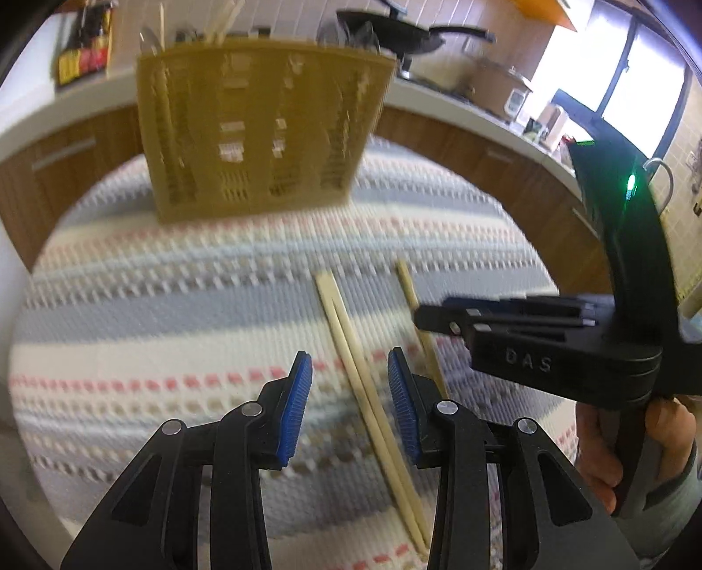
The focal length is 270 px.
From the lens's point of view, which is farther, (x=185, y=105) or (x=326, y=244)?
(x=326, y=244)

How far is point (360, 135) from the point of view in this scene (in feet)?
0.670

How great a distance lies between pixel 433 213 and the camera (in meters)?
0.304

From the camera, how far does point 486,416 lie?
16.7 centimetres

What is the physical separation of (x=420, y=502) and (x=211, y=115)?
11.06 inches

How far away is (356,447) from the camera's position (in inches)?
5.39

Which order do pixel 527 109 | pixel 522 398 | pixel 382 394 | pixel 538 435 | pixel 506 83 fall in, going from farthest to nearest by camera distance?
pixel 527 109 > pixel 506 83 > pixel 522 398 > pixel 382 394 > pixel 538 435

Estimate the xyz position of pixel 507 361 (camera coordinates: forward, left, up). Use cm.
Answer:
(9.7, -6.6, -3.2)

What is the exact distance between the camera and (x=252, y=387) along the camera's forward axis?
14.3cm

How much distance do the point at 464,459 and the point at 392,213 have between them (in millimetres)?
253

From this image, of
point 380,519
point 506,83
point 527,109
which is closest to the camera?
point 380,519

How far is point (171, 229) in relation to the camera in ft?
0.636

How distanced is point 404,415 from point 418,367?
0.093 m

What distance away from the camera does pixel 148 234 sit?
0.606ft

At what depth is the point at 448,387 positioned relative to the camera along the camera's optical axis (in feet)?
0.576

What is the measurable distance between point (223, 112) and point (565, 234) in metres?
1.000

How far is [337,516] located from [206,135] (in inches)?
10.01

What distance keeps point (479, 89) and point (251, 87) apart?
1179 mm

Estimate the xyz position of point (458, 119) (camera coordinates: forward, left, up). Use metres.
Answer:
(0.478, -0.234, 0.364)

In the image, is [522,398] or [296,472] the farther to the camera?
[522,398]

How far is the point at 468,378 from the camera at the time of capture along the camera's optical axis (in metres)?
0.184

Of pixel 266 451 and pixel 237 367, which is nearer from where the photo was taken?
pixel 266 451

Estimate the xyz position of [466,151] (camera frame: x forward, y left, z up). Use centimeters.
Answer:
(58.8, -29.4, 34.2)
